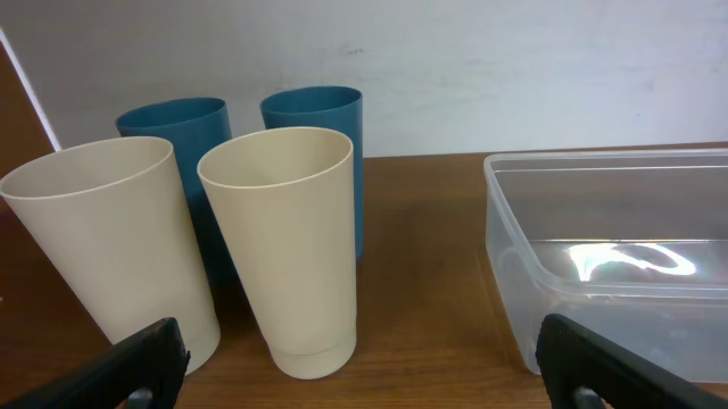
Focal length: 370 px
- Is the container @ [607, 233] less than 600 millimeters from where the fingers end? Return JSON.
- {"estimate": true}
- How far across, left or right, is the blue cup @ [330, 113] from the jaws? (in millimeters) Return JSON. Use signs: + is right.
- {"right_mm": -27}
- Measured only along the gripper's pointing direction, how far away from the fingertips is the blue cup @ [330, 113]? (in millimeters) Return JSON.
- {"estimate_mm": 217}
